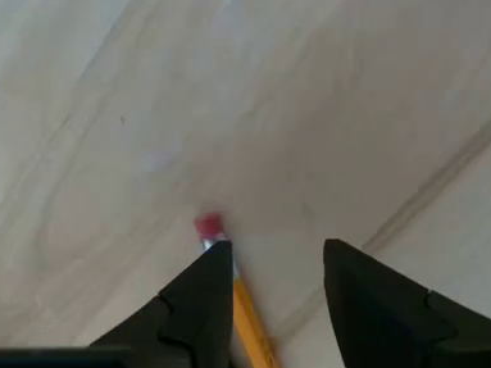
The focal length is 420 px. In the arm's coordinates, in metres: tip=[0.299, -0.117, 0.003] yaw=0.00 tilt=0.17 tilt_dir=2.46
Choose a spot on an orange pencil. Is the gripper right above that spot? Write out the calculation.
Orange pencil: at (253, 332)
Going straight down, the gripper lands at: (277, 234)
Offset right in the picture ≈ -0.007 m
Offset up in the picture ≈ -0.032 m
Picture right, in the arm's axes = (cos(yaw), sin(yaw)) = (cos(0.00), sin(0.00)) = (1.000, 0.000)
Picture up, in the arm's axes = (-sin(yaw), cos(yaw)) = (0.000, 1.000)
Move = offset right · picture right + offset up · picture up = -0.007 · (1.000, 0.000) + (-0.032) · (0.000, 1.000) = (-0.007, -0.032) m
New position = tip + move = (0.299, -0.117) + (-0.007, -0.032) = (0.292, -0.149) m
Length of the move = √((-0.007)² + (-0.032)²) = 0.033 m
Lined up (within 0.02 m)? 0.033 ≥ 0.02, so no
